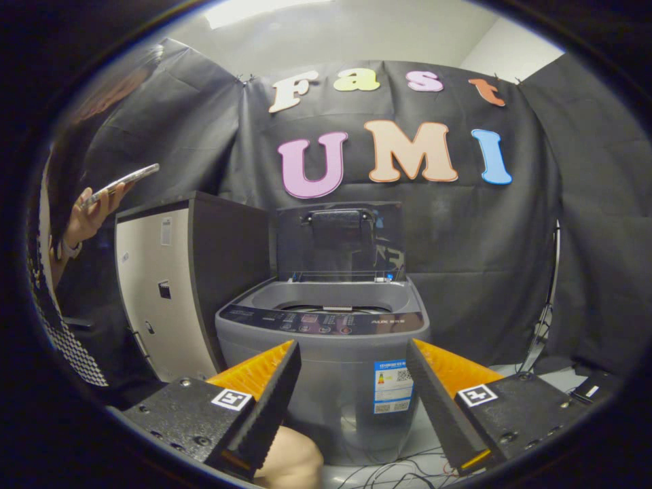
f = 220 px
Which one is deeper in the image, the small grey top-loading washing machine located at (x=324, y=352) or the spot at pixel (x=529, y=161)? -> The spot at pixel (x=529, y=161), I'd say.
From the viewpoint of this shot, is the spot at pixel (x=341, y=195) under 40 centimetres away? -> no
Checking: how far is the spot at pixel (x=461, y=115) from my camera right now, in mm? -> It's 659 millimetres away.
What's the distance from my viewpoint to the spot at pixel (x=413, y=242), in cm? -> The camera is 72.5 centimetres from the spot at pixel (x=413, y=242).
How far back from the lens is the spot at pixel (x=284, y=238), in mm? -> About 598 millimetres.
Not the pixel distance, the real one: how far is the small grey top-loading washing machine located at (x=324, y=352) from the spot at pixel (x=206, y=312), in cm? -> Roughly 24.0 centimetres.
